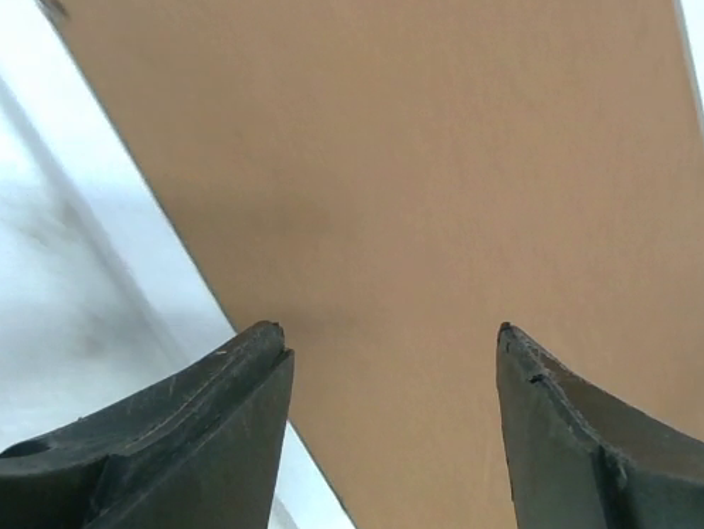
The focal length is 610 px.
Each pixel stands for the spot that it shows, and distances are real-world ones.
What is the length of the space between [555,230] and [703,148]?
0.502ft

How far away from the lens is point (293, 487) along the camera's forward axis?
9.33 inches

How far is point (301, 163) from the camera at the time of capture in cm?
22.3

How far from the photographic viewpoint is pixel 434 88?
25.2 cm

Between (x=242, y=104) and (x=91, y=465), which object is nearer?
(x=91, y=465)

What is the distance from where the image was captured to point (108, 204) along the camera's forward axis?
0.677ft

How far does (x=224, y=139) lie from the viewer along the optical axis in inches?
8.28

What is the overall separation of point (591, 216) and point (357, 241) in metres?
0.145

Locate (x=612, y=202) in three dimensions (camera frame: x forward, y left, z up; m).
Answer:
(0.320, -0.141, 0.034)

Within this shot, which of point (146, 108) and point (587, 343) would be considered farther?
point (587, 343)

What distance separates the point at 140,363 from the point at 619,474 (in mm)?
185

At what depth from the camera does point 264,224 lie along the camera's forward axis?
0.715ft

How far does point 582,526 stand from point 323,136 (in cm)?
18.0

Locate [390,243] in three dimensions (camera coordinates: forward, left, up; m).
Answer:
(0.244, -0.016, 0.008)

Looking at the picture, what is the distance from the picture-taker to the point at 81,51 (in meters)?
0.191

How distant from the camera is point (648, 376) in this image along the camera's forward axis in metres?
0.351

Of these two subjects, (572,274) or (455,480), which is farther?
(572,274)
